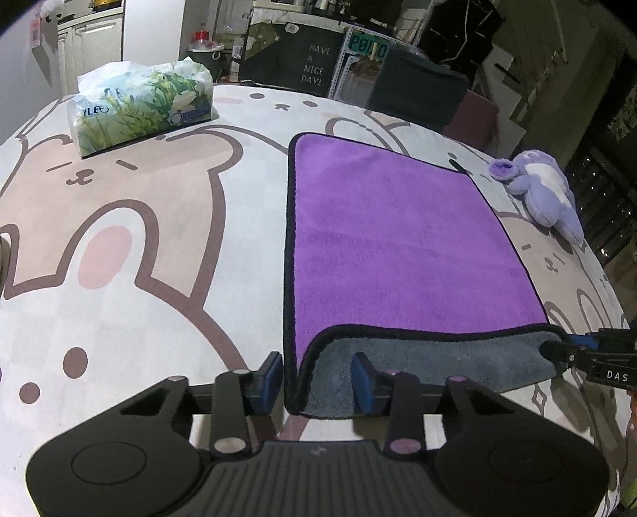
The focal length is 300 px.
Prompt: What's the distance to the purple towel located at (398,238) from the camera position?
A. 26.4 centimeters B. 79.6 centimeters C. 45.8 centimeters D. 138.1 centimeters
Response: A.

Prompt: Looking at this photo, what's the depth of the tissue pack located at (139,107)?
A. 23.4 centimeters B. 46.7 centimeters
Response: A.

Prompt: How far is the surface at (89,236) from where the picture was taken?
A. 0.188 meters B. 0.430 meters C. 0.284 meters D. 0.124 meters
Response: A.

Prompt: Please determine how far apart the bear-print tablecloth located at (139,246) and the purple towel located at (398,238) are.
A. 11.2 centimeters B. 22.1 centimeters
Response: B.

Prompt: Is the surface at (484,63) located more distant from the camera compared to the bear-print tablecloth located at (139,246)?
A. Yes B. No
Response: A.

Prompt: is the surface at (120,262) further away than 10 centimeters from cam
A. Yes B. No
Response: A.

